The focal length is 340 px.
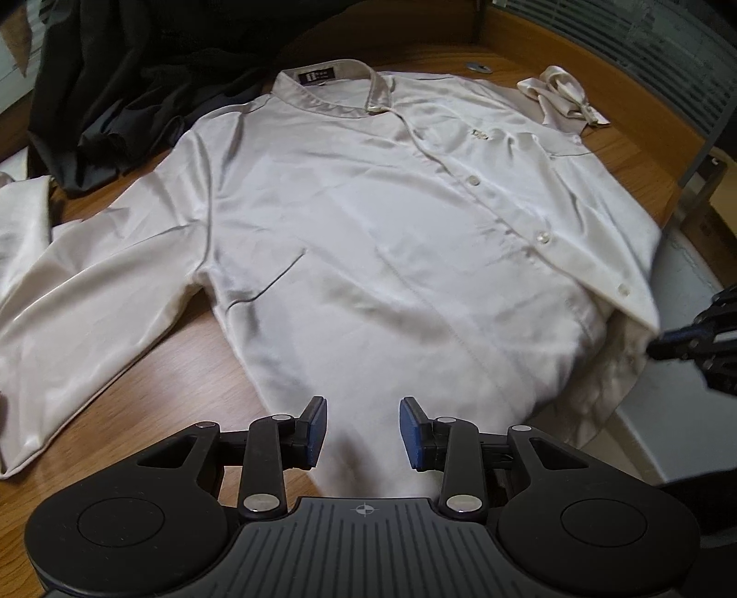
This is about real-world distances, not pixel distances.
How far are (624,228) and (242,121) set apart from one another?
45.4cm

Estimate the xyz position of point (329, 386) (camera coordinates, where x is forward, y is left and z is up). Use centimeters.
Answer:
(19.8, 2.3, -4.1)

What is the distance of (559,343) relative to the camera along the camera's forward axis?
22.5 cm

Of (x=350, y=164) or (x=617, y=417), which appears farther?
(x=617, y=417)

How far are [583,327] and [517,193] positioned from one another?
0.150m

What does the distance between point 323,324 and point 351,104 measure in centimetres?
30.5

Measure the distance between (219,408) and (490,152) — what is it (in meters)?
0.361

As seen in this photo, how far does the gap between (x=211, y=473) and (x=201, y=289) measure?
0.598 ft

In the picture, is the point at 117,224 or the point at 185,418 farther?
the point at 117,224

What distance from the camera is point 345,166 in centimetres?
29.6

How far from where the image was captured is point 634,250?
293 mm

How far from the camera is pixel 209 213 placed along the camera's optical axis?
25.3 centimetres

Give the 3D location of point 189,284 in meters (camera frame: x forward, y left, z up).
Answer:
(0.207, 0.118, 0.021)

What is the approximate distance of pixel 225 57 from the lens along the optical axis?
1.064 feet

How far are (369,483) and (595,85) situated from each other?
794mm

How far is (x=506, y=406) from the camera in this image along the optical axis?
20.2 centimetres

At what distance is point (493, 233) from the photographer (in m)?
0.271

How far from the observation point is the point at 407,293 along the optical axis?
0.233 meters

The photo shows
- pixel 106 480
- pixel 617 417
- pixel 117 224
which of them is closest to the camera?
pixel 106 480

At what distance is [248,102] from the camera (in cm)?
34.7

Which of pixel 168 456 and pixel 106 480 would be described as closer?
pixel 106 480

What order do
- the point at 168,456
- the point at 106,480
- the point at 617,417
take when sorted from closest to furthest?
the point at 106,480 < the point at 168,456 < the point at 617,417

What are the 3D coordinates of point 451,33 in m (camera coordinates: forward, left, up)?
(0.562, -0.186, 0.631)
